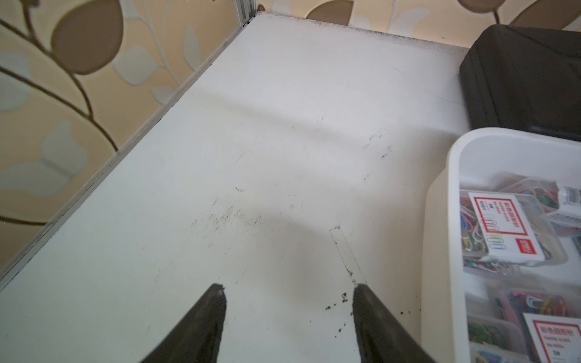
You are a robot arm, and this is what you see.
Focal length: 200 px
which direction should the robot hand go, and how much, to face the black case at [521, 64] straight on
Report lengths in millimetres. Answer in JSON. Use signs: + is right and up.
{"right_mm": 264, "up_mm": 95}
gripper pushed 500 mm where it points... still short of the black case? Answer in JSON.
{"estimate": false}
